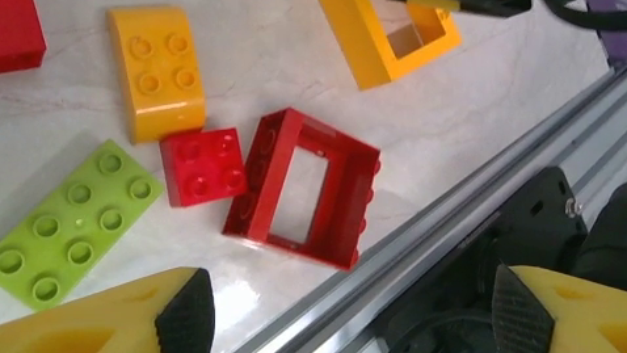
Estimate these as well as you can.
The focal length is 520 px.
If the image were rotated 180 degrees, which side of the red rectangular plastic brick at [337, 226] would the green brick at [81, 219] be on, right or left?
right
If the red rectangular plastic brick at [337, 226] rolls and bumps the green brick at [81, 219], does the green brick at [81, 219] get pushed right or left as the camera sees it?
left
